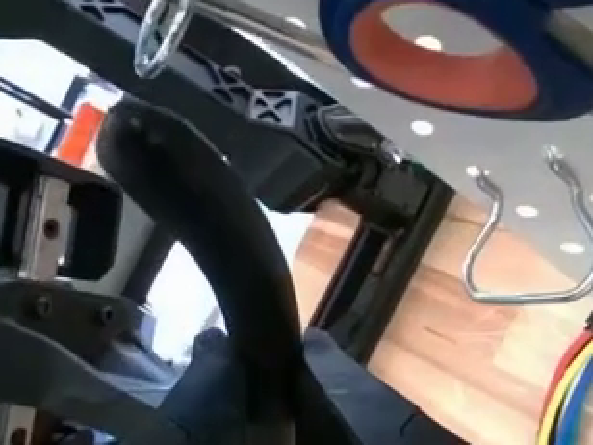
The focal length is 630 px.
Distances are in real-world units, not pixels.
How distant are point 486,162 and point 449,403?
26.7 centimetres

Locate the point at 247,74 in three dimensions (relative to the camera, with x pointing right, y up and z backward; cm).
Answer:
(-3.6, 10.3, -43.8)

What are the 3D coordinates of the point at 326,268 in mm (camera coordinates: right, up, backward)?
(27, -45, -611)

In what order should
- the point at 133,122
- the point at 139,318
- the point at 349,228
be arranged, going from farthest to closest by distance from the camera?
the point at 349,228 → the point at 139,318 → the point at 133,122

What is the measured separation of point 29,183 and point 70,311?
0.129ft

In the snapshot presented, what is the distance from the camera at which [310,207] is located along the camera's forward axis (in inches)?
19.22

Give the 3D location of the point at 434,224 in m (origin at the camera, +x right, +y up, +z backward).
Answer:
(0.106, -0.002, -0.511)

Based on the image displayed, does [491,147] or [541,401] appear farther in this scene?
[541,401]

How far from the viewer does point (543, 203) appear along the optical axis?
0.709 feet

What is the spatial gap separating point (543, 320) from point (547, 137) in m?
0.25

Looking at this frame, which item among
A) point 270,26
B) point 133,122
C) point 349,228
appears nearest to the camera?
point 133,122

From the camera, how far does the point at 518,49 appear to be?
12.0 centimetres

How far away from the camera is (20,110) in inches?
90.12

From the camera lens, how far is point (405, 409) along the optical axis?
76mm

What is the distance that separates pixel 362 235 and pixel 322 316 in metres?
0.08

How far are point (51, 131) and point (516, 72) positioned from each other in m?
2.44

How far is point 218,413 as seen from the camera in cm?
7.2

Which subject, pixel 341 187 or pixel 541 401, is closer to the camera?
pixel 541 401

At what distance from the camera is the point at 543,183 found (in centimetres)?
20.6

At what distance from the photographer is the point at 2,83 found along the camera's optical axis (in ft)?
7.39

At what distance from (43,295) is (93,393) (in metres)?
0.03

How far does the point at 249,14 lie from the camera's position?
0.16m

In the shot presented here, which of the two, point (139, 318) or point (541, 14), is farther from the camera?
point (139, 318)
